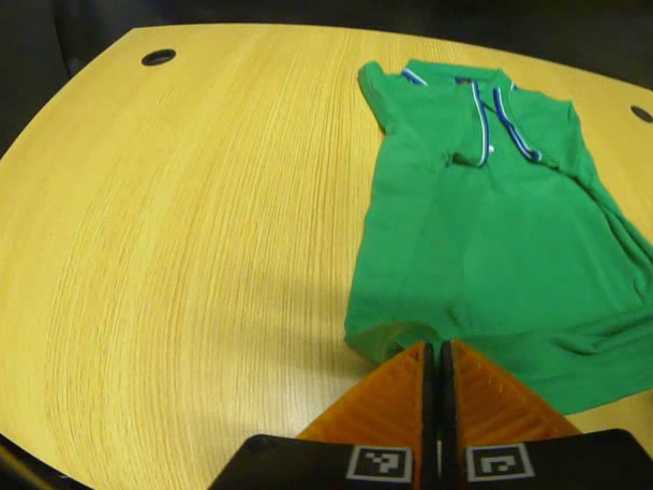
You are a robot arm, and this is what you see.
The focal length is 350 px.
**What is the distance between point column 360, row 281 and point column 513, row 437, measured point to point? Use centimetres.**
16.6 cm

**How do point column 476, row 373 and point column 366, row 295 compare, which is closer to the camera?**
point column 476, row 373

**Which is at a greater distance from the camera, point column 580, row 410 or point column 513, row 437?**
point column 580, row 410

